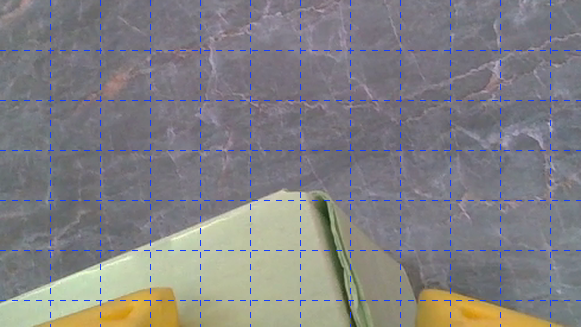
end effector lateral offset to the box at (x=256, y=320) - Left by 8 mm
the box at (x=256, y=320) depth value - 88 mm
